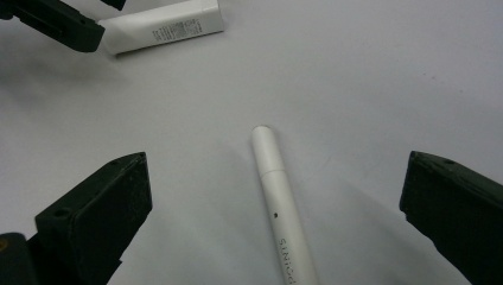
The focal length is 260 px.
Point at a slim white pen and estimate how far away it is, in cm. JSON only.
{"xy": [298, 265], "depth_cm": 9.8}
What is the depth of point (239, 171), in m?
0.135
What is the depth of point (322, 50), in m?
0.170
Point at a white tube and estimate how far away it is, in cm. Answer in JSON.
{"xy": [189, 19], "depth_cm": 18.3}
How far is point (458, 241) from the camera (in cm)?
6.8
